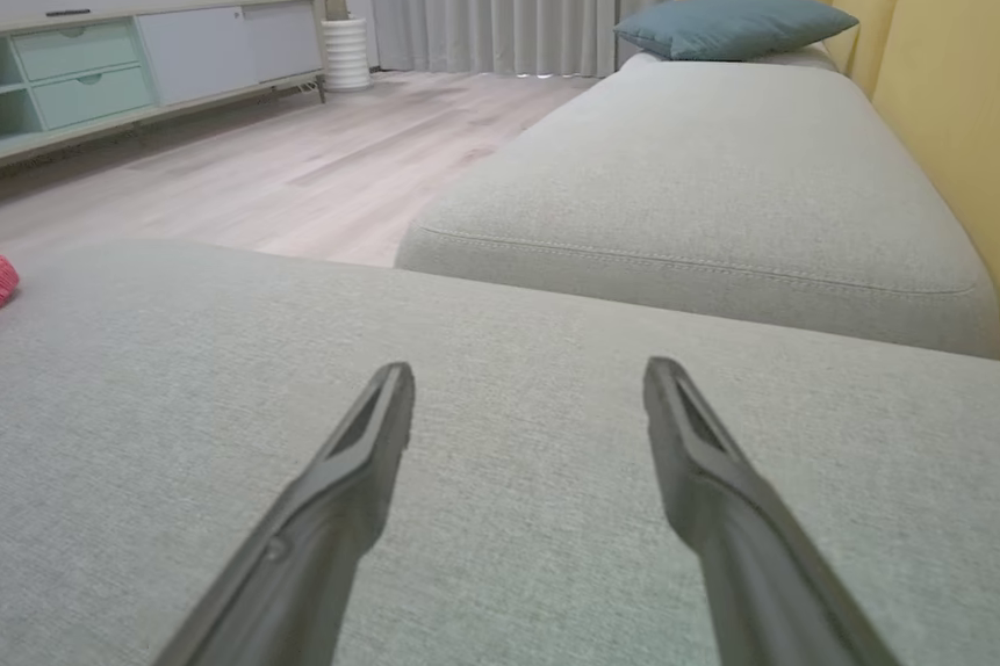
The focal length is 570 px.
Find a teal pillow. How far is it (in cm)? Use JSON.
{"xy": [745, 23], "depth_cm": 137.9}
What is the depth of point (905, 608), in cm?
16.4
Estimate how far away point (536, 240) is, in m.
0.534
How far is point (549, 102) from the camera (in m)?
2.804
